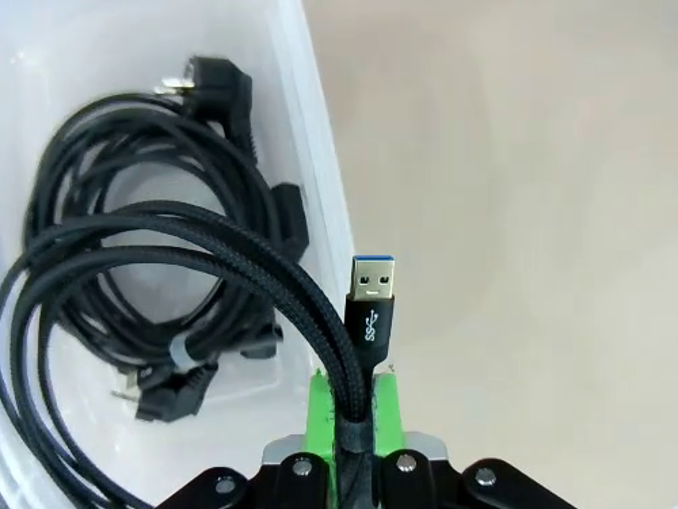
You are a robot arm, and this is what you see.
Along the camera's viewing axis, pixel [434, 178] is 32.2cm out.
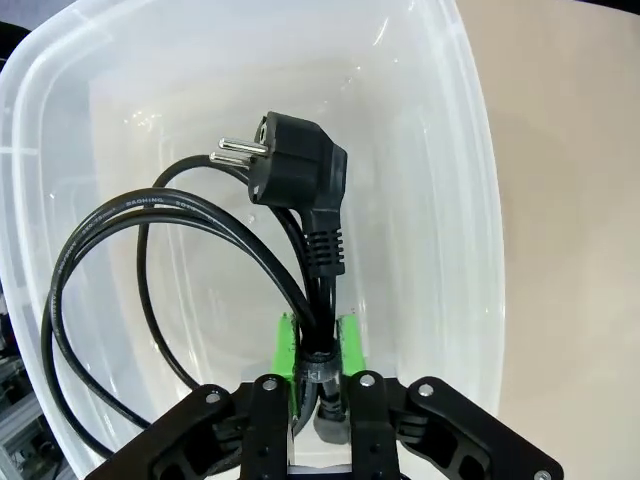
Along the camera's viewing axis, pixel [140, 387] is 22.3cm out.
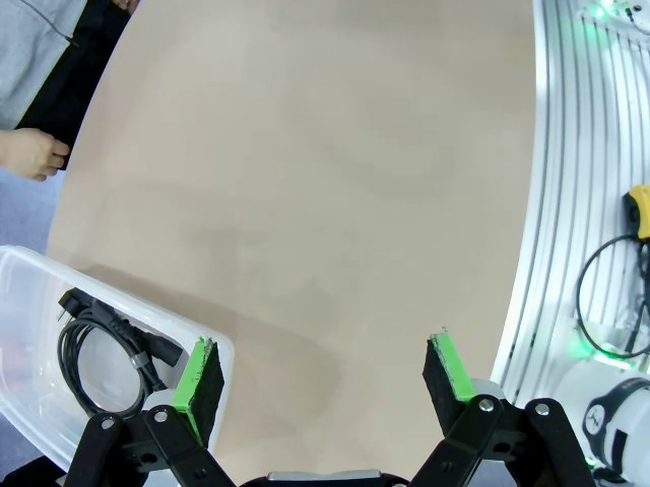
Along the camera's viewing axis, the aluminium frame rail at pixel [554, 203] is 48.0cm out.
